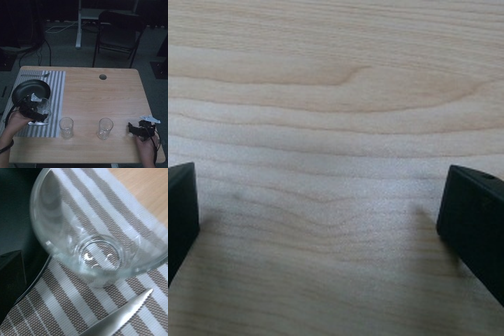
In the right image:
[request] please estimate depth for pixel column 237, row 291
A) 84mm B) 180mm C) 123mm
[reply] C)
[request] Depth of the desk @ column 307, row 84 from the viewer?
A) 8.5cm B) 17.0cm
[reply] B)
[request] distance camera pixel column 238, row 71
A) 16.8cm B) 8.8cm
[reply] A)
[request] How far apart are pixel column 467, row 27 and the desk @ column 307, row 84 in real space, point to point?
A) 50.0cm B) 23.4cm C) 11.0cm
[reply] C)
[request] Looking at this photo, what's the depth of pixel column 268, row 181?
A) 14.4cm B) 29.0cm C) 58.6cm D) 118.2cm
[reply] A)
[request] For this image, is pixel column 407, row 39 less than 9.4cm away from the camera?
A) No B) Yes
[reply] A)
